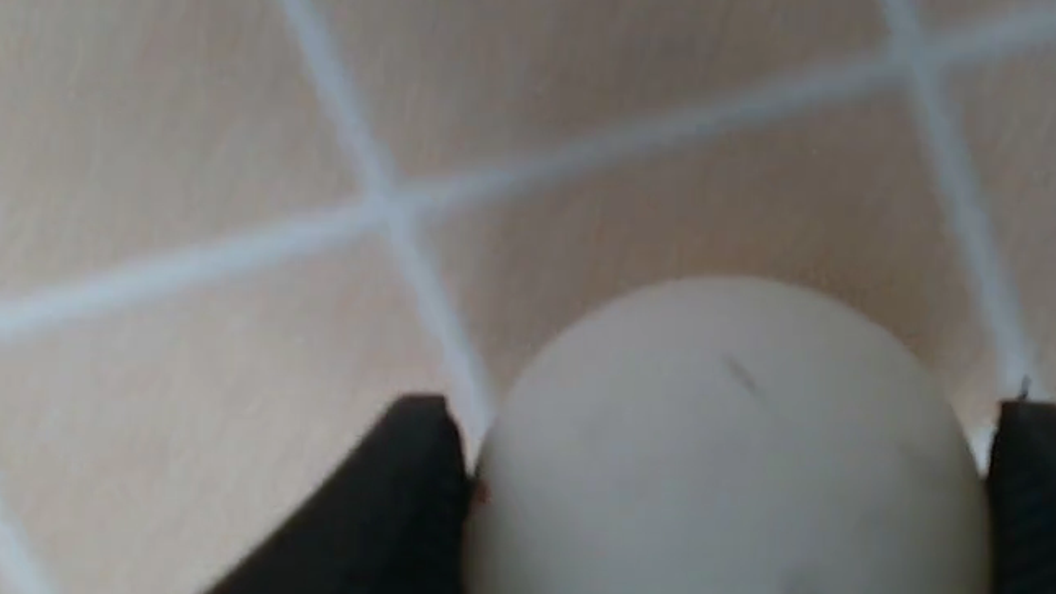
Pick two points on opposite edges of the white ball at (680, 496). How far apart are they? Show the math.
Real span ≈ 3.5 cm
Edges: (478, 496), (983, 496)
Apparent span = 983 - 478 = 505 px
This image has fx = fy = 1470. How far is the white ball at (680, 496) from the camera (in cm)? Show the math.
Distance from the camera = focal length * real span / apparent span = 1470 * 3.5 / 505 = 10.2 cm
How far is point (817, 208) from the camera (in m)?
0.126
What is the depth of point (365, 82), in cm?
12.3
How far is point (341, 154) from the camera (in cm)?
12.5
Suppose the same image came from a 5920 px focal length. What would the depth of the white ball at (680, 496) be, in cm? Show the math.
Distance from the camera = focal length * real span / apparent span = 5920 * 3.5 / 505 = 41.0 cm
